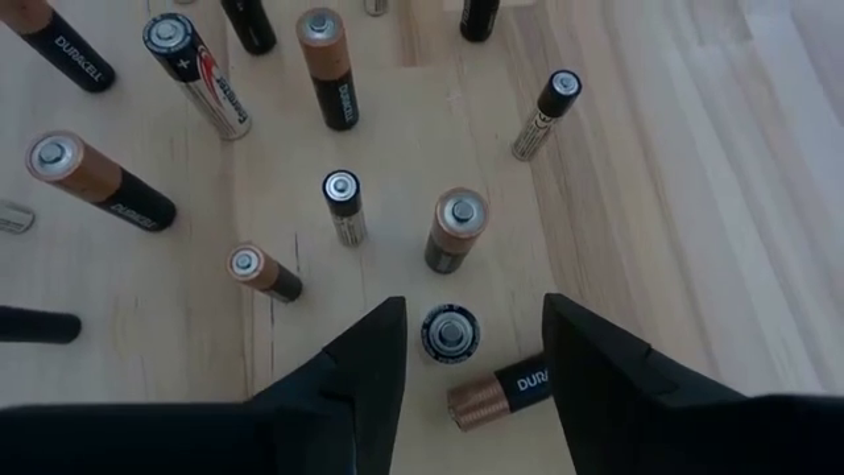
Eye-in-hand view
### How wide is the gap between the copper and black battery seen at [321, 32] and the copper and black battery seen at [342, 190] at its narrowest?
4 centimetres

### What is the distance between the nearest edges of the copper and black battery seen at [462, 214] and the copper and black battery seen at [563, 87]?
4 centimetres

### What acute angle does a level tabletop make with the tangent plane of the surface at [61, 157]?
8°

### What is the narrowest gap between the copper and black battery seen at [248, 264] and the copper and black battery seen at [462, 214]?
4 centimetres

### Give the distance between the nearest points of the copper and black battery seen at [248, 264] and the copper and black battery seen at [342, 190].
2 centimetres

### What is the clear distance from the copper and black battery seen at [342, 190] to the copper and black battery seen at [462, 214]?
2 centimetres

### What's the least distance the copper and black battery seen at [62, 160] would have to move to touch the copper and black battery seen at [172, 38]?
3 centimetres

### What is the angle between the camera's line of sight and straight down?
16°

